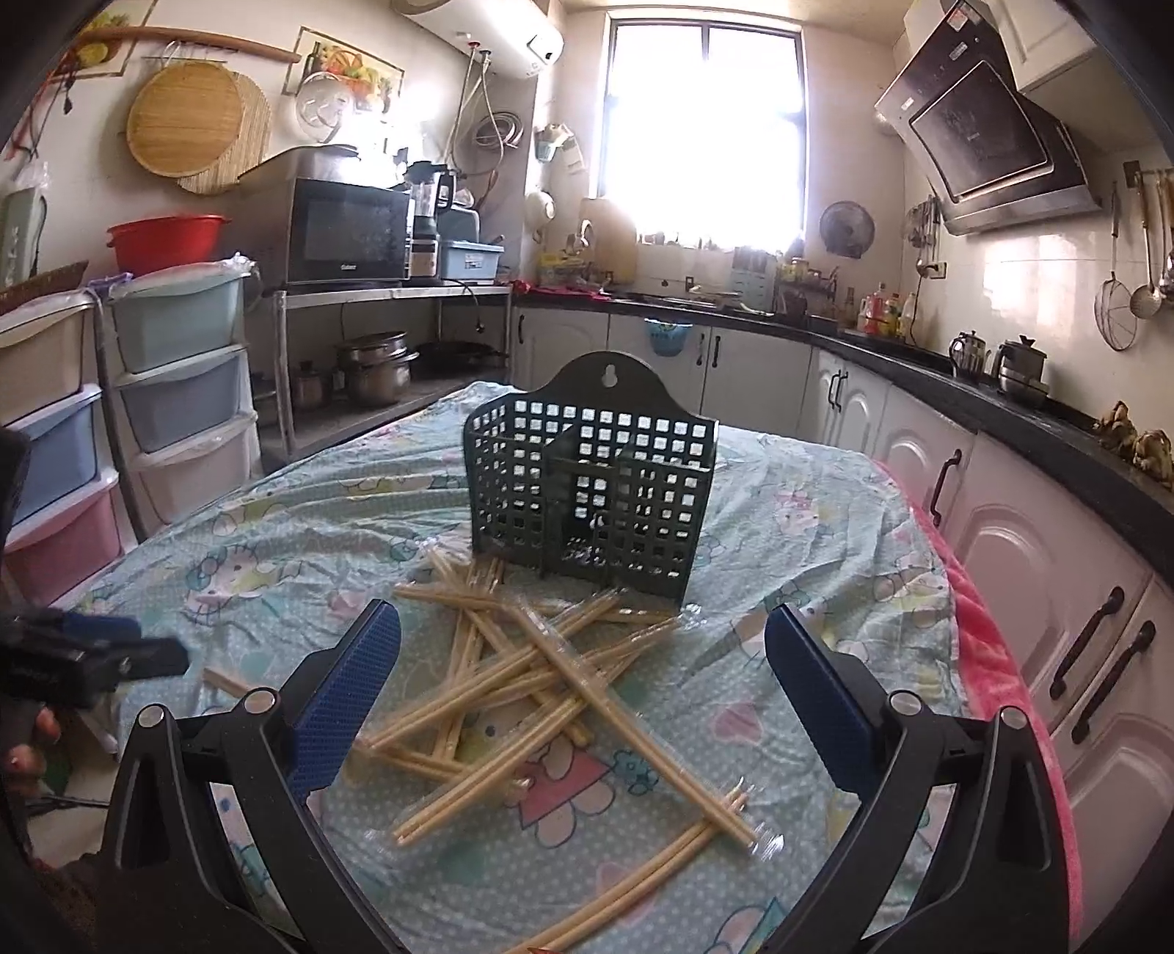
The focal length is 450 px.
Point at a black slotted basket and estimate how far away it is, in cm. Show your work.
Location: (588, 472)
Opposite edges: (463, 437), (709, 491)
Size in the image = √((709 − 463)² + (491 − 437)²) = 252 px
Actual size ≈ 17.2 cm
Depth = focal length × actual size / size in the image = 450 × 17.2 / 252 = 30.7 cm
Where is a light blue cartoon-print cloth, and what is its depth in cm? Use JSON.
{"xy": [266, 574], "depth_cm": 29.1}
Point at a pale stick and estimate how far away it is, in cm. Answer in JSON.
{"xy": [580, 677], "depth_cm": 22.5}
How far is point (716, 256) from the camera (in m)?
1.98
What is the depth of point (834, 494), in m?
0.51
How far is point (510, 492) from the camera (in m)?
0.32
